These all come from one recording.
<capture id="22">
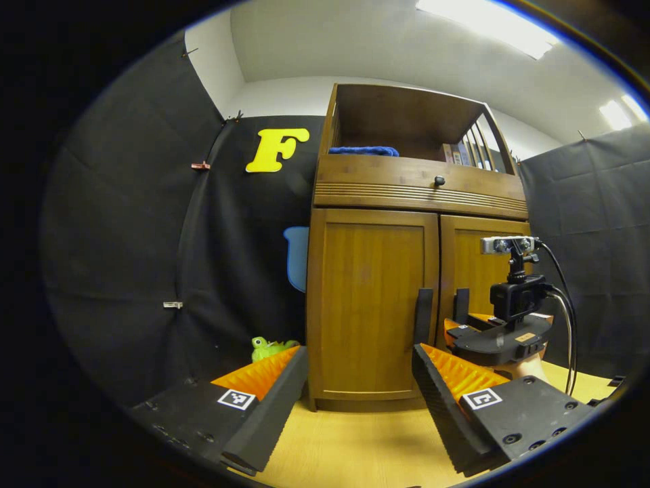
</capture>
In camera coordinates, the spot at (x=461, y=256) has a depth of 41.1cm.
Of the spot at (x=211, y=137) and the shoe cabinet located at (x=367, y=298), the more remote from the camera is the spot at (x=211, y=137).
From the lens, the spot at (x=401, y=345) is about 40.6cm away.
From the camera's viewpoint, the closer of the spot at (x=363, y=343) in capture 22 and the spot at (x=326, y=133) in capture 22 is the spot at (x=363, y=343) in capture 22.
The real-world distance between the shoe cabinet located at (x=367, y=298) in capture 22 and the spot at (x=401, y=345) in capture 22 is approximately 14.6cm.
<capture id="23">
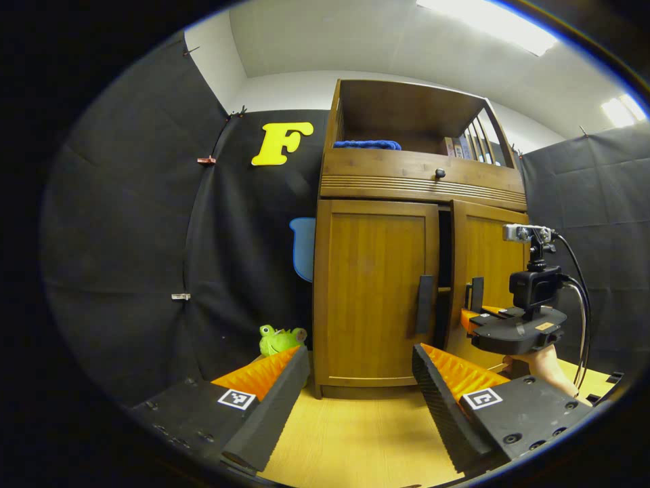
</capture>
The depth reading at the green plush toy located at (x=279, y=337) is 57.0cm.
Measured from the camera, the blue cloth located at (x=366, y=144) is 54.6cm away.
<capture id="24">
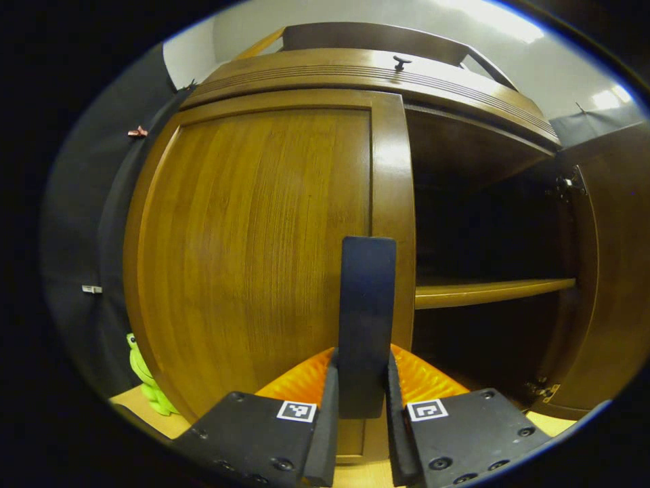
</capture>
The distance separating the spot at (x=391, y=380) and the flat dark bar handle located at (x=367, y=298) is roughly 5.0cm.
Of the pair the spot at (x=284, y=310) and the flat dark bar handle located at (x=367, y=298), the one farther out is the spot at (x=284, y=310).
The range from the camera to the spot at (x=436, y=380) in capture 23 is 8.2cm.
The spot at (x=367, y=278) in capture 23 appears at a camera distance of 46.2cm.
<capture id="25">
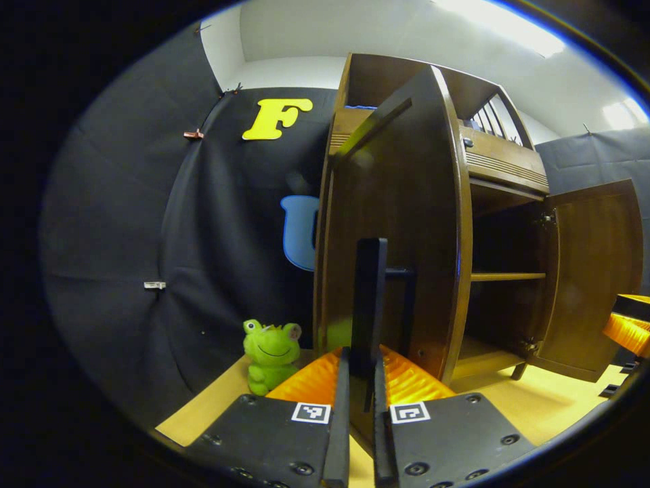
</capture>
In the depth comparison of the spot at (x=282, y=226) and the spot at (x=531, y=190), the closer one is the spot at (x=531, y=190).
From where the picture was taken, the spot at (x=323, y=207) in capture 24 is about 15.3cm away.
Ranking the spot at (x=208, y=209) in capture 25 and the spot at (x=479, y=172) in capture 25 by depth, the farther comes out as the spot at (x=208, y=209) in capture 25.
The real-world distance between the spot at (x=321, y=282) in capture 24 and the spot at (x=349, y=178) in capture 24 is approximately 8.8cm.
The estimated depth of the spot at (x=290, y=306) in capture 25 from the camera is 74.2cm.
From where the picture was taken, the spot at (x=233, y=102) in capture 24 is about 16.8cm away.
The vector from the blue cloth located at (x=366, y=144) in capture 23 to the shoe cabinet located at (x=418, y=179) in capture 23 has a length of 20.1cm.
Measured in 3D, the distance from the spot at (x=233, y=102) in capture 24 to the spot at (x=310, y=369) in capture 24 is 27.0cm.
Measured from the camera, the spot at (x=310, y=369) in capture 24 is 10.3cm away.
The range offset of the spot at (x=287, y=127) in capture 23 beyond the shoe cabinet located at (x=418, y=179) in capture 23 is 57.3cm.
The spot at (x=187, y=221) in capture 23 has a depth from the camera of 83.8cm.
